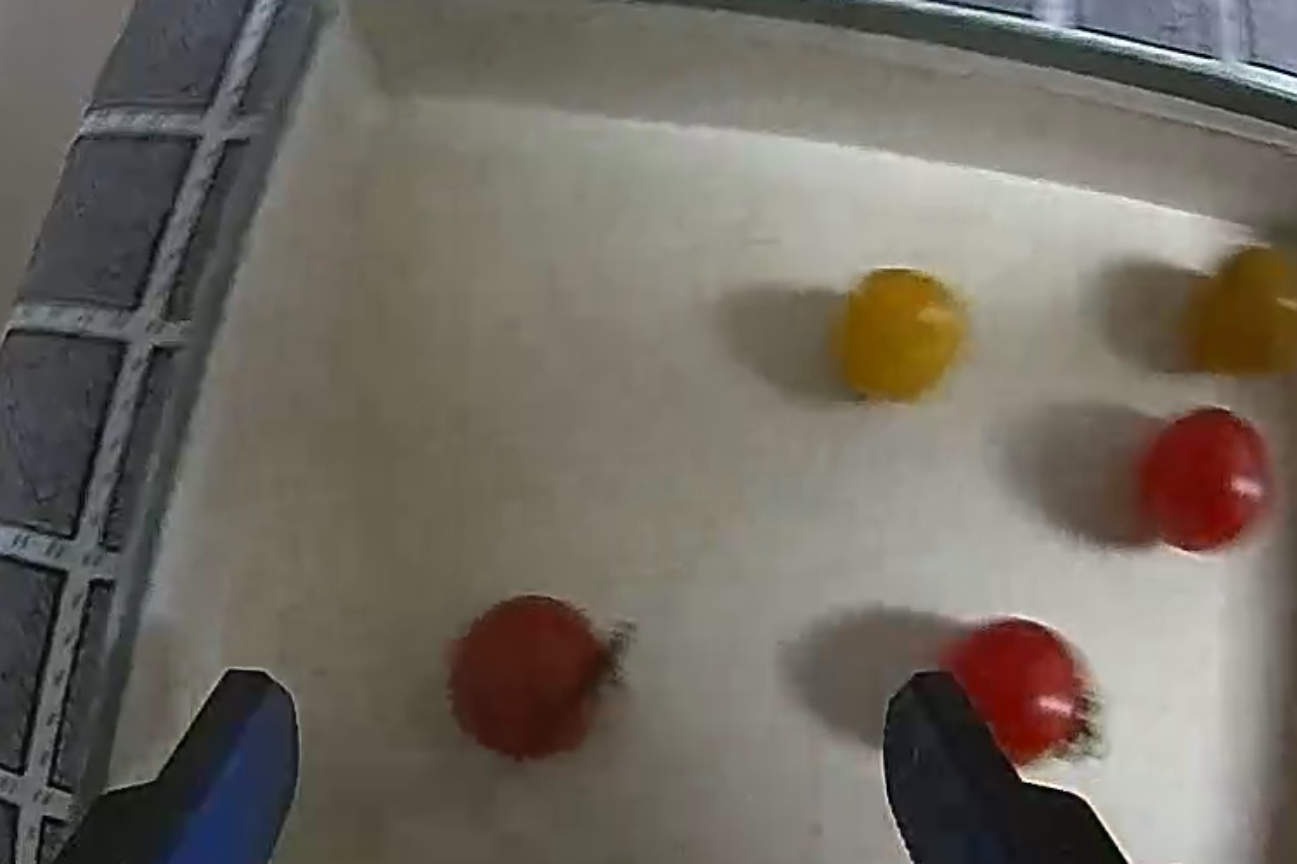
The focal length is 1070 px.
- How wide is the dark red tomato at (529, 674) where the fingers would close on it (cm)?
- 2.1 centimetres.
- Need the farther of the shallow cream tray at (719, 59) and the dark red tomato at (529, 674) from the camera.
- The shallow cream tray.
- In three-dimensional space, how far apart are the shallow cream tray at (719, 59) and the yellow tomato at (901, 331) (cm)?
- 5.3 centimetres.
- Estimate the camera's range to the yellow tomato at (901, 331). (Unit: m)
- 0.150 metres.
